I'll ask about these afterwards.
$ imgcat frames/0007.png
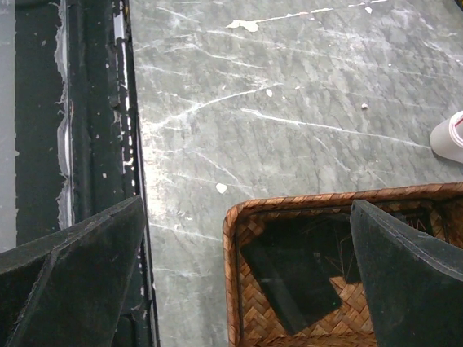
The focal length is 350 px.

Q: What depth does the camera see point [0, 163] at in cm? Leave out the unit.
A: 36.3
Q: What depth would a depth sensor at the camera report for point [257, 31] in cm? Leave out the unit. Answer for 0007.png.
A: 36.9
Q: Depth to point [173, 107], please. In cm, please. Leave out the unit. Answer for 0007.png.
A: 36.0
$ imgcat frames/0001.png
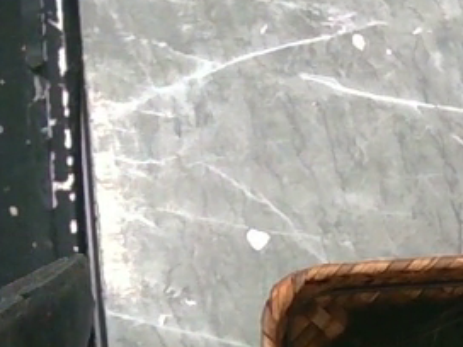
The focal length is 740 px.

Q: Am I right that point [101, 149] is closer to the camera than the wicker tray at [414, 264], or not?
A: No
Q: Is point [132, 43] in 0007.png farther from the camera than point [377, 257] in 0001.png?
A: Yes
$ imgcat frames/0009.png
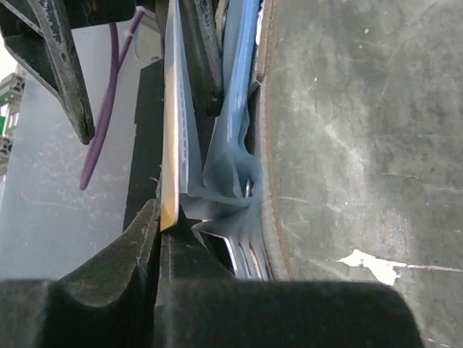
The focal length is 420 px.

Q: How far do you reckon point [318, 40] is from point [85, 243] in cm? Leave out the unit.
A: 32.1
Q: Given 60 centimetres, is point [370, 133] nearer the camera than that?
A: Yes
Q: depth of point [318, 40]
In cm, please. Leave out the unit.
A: 30.8
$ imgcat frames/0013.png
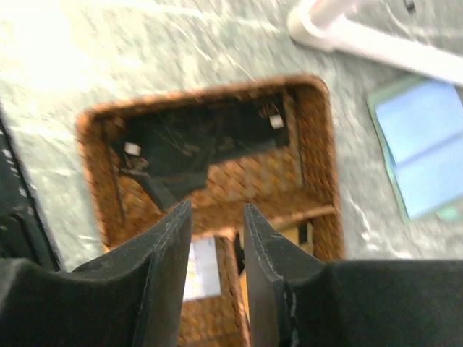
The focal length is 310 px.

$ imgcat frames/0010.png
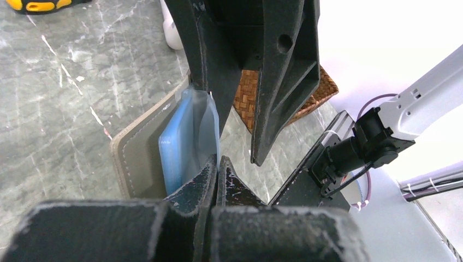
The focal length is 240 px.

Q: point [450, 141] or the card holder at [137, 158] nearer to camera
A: card holder at [137, 158]
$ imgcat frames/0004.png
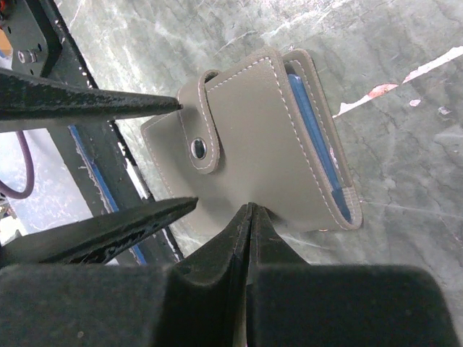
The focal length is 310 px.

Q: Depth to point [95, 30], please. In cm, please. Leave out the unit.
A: 21.9
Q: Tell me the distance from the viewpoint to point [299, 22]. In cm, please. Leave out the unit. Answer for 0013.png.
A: 26.2
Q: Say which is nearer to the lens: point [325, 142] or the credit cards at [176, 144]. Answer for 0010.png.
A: credit cards at [176, 144]
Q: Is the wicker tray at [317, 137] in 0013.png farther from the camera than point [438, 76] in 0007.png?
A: No
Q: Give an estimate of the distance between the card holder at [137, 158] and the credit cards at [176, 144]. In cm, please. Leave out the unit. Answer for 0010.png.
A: 1.6
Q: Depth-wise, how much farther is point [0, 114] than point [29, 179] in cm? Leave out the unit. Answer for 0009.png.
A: 17.8
